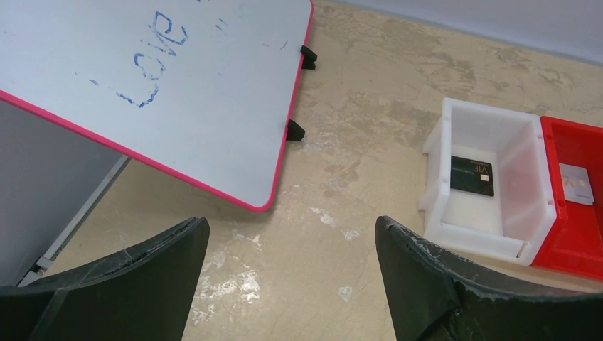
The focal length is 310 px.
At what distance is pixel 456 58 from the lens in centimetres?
54.1

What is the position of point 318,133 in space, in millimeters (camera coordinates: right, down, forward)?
(18, -59, 454)

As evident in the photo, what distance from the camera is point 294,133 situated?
1.407ft

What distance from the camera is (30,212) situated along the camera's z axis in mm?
362

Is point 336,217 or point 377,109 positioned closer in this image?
point 336,217

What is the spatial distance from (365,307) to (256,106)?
0.276m

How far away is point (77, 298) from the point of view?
2.49 inches

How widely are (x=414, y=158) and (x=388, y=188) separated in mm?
65

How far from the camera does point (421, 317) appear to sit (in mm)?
92

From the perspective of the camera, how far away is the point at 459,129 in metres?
0.414

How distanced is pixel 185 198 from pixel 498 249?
382mm

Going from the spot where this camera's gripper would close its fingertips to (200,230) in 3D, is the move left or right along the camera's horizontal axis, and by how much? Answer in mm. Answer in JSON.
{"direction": "left", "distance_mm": 40}

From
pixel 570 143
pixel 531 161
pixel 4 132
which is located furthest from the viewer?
pixel 570 143

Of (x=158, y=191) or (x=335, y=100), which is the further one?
(x=335, y=100)

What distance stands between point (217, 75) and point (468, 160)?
14.01 inches

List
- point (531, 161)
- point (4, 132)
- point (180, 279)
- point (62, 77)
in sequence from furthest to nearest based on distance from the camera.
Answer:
point (531, 161) > point (4, 132) > point (62, 77) > point (180, 279)

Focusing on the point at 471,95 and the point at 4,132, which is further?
the point at 471,95

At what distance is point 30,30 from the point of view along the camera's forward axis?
0.238 m

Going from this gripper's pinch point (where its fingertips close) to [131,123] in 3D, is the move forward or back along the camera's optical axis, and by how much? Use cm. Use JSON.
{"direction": "forward", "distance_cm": 12.9}

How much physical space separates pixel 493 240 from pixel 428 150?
14.7 cm

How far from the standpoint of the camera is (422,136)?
0.456m

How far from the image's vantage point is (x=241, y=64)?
39.3 cm

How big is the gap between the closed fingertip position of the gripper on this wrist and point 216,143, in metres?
0.219

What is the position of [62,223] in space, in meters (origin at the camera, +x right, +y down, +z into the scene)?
(-0.323, 0.066, 0.400)

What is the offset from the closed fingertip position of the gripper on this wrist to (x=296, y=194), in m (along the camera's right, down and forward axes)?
(-0.005, 0.003, 0.259)

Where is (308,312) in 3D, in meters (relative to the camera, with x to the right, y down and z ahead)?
(0.003, 0.154, 0.338)

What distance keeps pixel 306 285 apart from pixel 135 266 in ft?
0.950
